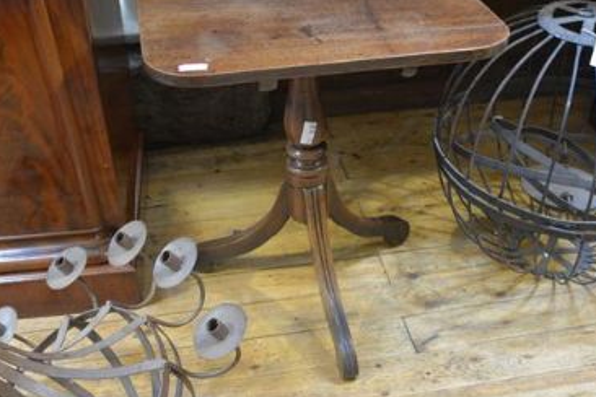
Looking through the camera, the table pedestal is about 2.07 m away.
